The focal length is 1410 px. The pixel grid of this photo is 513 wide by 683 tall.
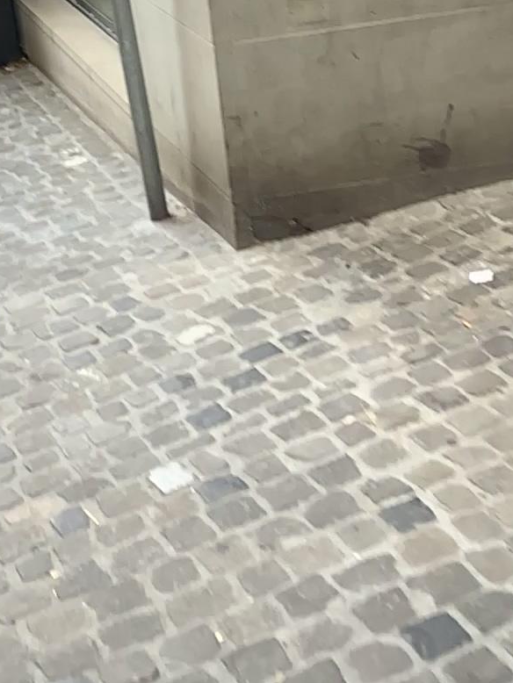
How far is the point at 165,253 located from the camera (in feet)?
13.2

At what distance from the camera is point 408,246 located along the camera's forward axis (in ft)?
12.3

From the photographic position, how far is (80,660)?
2444 mm

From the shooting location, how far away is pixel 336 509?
273 centimetres

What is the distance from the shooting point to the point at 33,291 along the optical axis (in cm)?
394

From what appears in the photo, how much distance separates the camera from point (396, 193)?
13.1 feet

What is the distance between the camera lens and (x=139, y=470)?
9.79 ft
